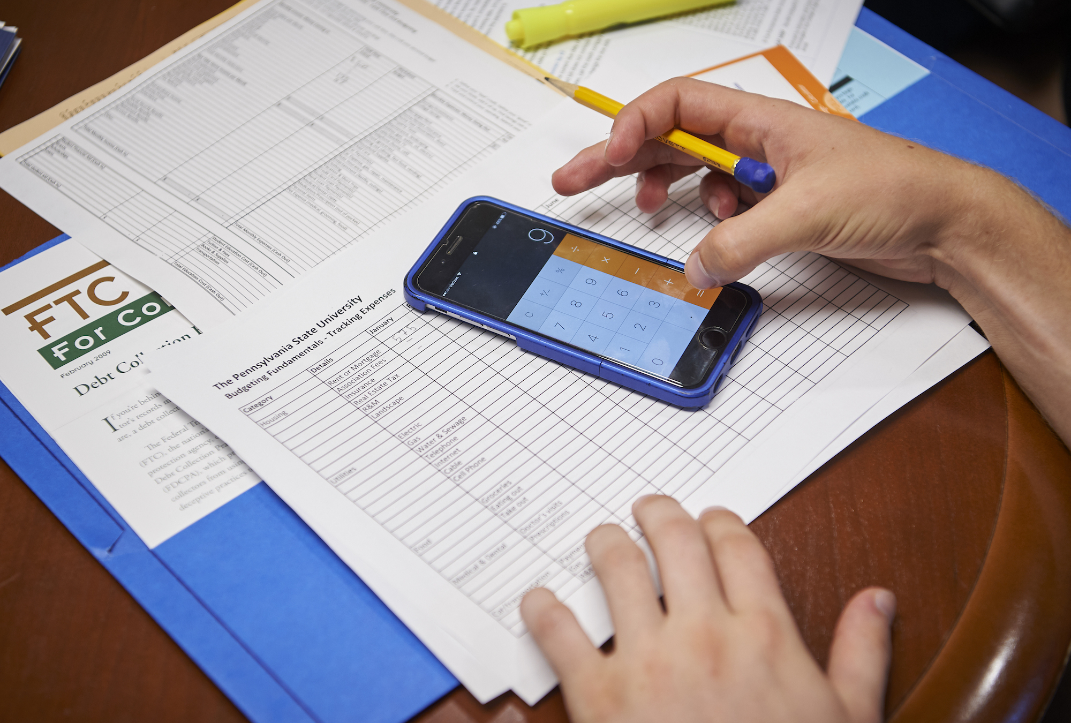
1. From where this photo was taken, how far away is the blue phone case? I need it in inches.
12.5
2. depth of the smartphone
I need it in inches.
13.1
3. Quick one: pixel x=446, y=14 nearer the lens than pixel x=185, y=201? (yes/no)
No.
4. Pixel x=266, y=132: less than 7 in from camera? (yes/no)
No.
